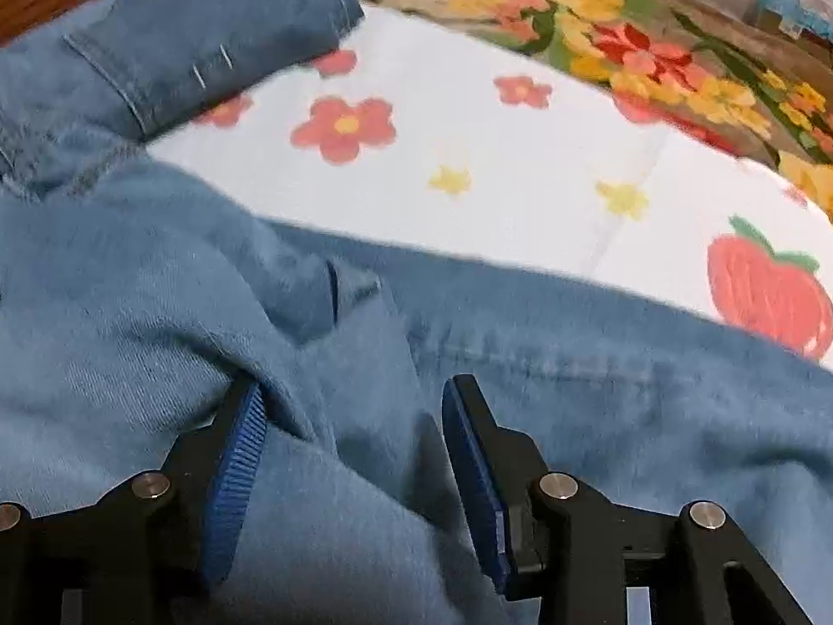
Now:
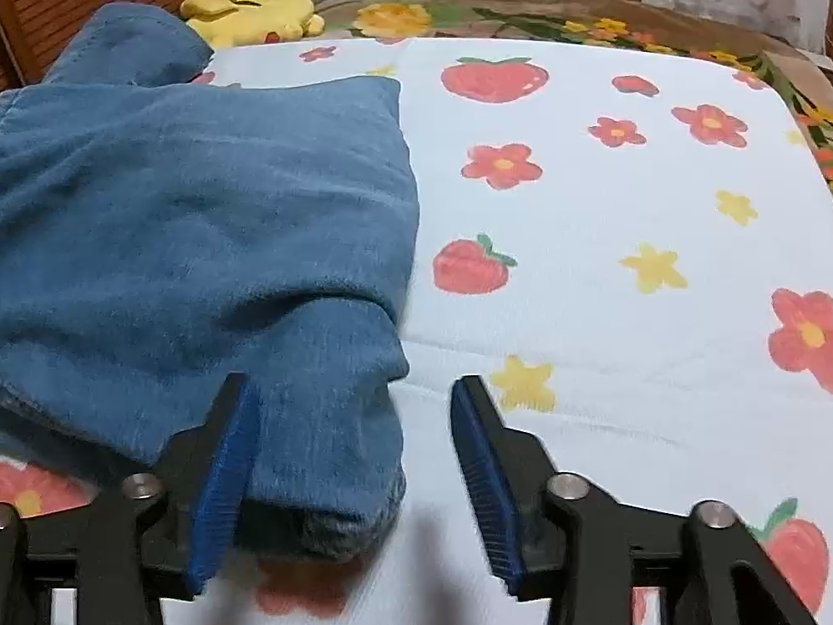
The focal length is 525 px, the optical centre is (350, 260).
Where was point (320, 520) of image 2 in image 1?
moved
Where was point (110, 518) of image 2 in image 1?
on the gripper
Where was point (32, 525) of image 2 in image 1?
on the gripper
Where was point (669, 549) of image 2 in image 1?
on the gripper
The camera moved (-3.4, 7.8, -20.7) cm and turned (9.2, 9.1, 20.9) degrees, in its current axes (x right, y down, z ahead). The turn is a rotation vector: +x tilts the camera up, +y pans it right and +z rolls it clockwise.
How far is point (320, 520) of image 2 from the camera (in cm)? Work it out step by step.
Same point in image 1: it moved, so can't triangulate
Depth ≈ 11.2 cm
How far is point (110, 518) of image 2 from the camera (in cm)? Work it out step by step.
Same point in image 1: it moves with the camera, so can't triangulate
Depth ≈ 6.5 cm
